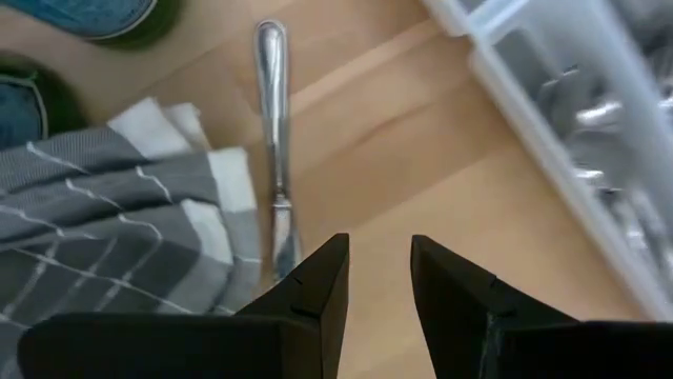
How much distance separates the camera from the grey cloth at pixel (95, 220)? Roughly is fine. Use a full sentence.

The estimated depth of the grey cloth at pixel (95, 220) from the camera is 18cm.

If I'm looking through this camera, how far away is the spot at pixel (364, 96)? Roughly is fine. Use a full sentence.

From the lens, the spot at pixel (364, 96) is about 22cm away.

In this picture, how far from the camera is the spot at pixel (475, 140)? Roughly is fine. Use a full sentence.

The camera is separated from the spot at pixel (475, 140) by 22cm.

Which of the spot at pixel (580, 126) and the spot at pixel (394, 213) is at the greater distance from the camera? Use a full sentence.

Of the two, the spot at pixel (580, 126) and the spot at pixel (394, 213), the farther is the spot at pixel (394, 213).

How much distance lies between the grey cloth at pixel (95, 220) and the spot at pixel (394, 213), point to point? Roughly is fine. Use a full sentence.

The grey cloth at pixel (95, 220) and the spot at pixel (394, 213) are 17cm apart.

